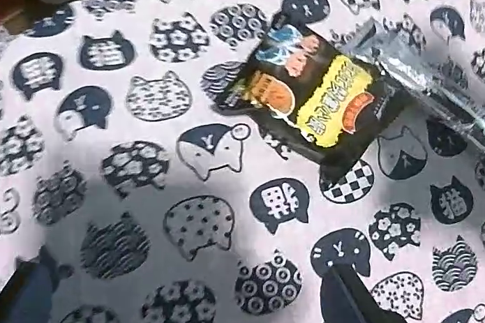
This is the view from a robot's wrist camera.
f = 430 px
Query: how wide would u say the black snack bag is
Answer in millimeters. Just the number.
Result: 93
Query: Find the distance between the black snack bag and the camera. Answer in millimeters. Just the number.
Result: 256
